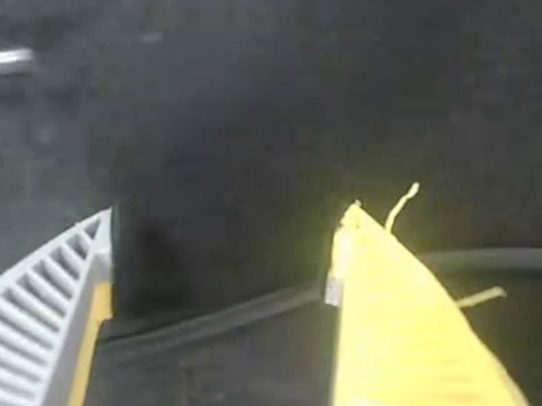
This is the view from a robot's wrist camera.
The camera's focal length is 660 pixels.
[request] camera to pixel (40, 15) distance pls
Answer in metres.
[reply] 0.120 m
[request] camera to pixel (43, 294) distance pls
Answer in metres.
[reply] 0.099 m
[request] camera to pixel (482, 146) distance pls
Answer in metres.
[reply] 0.139 m
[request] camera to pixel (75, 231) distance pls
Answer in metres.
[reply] 0.109 m
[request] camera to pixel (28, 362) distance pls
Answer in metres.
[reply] 0.087 m
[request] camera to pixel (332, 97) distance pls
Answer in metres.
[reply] 0.132 m
